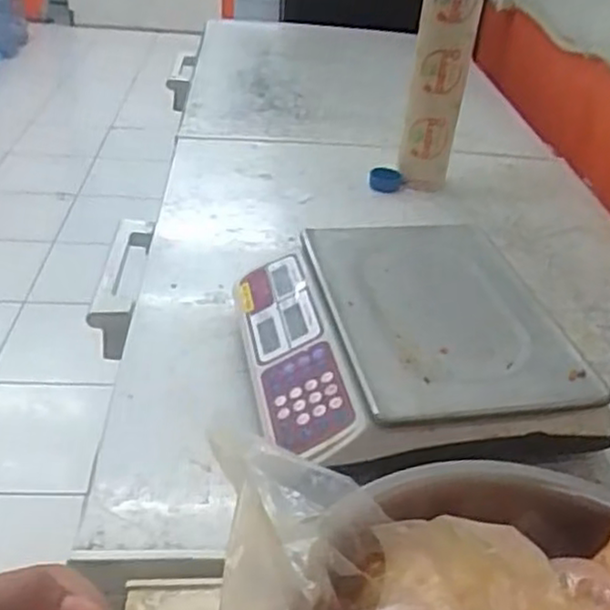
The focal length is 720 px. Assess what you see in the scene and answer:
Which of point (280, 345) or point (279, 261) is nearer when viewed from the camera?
point (280, 345)

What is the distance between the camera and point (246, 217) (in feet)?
3.643

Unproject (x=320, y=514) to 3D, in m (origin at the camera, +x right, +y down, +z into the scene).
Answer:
(0.010, 0.142, 0.489)

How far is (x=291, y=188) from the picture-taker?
3.846 feet

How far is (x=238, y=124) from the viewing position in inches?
56.24

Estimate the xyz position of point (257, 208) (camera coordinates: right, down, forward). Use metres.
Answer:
(-0.075, -0.150, 1.125)

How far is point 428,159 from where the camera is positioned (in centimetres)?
121.6

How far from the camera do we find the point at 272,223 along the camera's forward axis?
3.534 feet

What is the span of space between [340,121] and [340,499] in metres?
1.164

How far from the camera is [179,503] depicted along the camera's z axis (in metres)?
0.665

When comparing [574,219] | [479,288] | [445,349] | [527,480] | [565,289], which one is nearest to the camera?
[527,480]

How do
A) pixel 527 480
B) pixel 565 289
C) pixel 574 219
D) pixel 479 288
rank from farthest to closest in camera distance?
pixel 574 219, pixel 565 289, pixel 479 288, pixel 527 480

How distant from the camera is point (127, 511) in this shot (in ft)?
2.152

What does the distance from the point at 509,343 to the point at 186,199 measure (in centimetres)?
64.0

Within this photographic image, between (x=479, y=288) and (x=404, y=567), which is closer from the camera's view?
(x=404, y=567)

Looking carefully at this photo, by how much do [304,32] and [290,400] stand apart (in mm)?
1433

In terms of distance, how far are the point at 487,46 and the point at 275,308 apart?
1514 millimetres

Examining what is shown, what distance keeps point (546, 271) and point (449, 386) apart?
0.456 metres

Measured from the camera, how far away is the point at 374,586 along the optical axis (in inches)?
18.99

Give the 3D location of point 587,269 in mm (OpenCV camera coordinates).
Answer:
(411, -52, 1043)

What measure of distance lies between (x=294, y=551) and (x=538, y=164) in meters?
1.091

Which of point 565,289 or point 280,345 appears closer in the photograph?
point 280,345

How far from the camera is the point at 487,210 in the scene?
1201 mm
